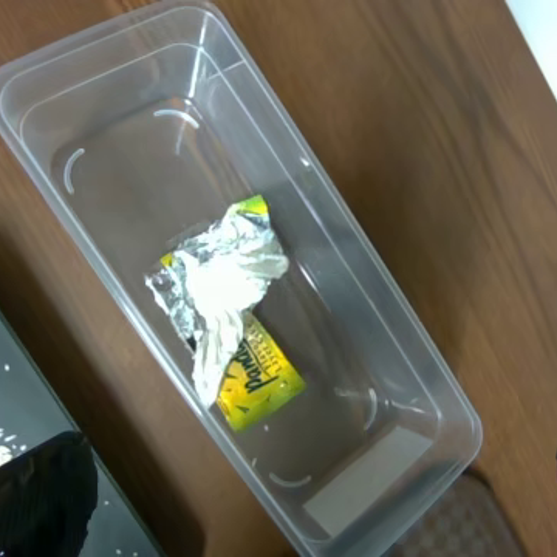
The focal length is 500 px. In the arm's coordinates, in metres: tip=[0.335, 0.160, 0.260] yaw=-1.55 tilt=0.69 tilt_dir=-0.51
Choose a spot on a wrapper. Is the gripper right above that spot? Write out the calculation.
Wrapper: pixel (231, 311)
Spot straight below the gripper: (169, 374)
Error right in the image ≈ 0.031 m
Error up in the image ≈ 0.041 m
Image right, in the arm's axes = (cos(yaw), sin(yaw)) = (cos(-1.55), sin(-1.55)) = (0.021, -1.000)
Image up, in the arm's axes = (-sin(yaw), cos(yaw)) = (1.000, 0.021)
Move = error right × image right + error up × image up = 0.031 × (0.021, -1.000) + 0.041 × (1.000, 0.021) = (0.042, -0.030) m
New position = tip + move = (0.335, 0.160) + (0.042, -0.030) = (0.377, 0.130) m
Length of the move = √(0.042² + (-0.030)²) = 0.052 m
Lined up (within 0.02 m)? 0.052 ≥ 0.02, so no
